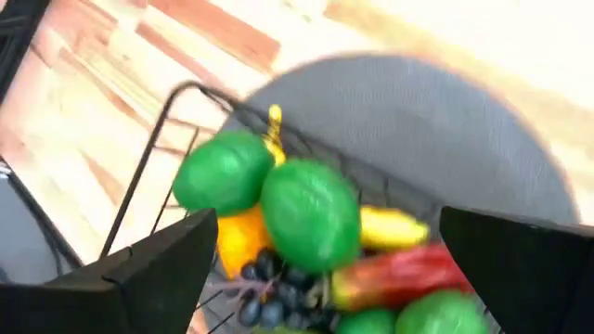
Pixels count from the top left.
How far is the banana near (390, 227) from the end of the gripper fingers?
14.3 cm
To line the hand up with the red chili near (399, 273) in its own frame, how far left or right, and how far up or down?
5.3 cm right and 8.0 cm down
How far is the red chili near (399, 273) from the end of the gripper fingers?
11.7 cm
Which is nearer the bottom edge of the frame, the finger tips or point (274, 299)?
point (274, 299)
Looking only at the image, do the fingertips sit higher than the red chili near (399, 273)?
yes
